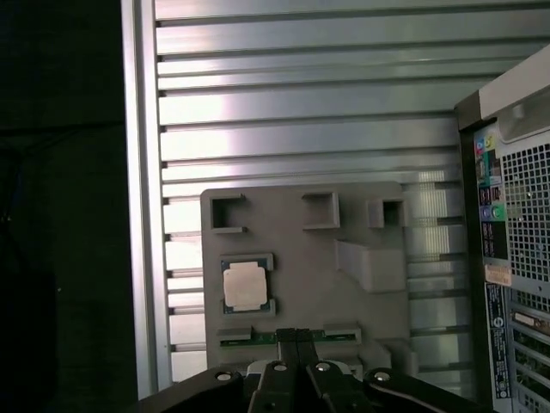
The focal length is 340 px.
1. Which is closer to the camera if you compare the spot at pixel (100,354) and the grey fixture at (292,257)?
That's the grey fixture at (292,257).
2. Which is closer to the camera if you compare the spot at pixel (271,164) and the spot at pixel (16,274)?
That's the spot at pixel (271,164).
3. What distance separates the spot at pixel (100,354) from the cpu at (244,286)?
It's about 1.080 m.
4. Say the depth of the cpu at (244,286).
0.348 m or so.
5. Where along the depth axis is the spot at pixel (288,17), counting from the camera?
0.381 m, roughly.
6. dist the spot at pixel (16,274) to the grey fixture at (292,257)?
Around 1.232 m, point to point.
